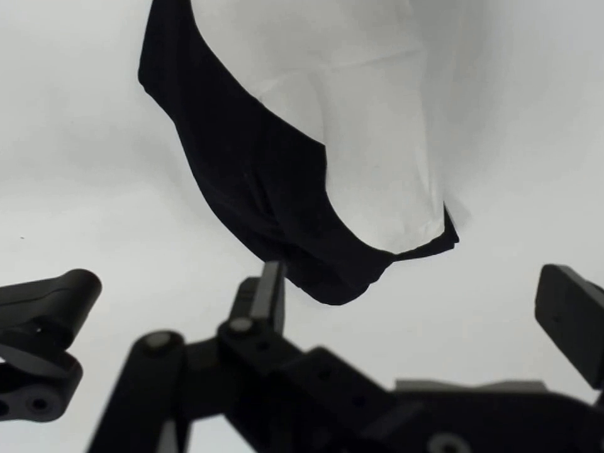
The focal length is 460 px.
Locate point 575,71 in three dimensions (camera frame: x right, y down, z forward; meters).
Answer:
(0.254, -0.144, 0.418)

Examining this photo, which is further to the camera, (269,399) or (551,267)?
(551,267)

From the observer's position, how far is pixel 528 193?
1.522ft

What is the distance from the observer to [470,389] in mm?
98

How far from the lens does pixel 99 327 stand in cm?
53.3

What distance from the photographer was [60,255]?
1.629 feet

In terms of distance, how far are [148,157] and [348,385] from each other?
1.351 feet

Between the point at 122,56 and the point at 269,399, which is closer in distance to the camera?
the point at 269,399

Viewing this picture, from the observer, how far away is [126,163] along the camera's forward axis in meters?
0.46

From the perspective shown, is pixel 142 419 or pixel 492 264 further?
pixel 492 264

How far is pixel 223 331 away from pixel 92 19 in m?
0.38

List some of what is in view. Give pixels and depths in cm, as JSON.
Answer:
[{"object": "towel", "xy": [365, 119], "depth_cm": 37.5}]

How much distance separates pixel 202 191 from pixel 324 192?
125 mm

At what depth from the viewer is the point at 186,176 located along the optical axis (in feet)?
1.53

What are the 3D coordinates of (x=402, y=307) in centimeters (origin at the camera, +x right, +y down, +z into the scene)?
(11.2, 9.0, 50.9)

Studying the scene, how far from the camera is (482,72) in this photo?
41.4 cm

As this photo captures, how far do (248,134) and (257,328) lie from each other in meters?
0.29

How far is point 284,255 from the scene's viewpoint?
0.46 metres
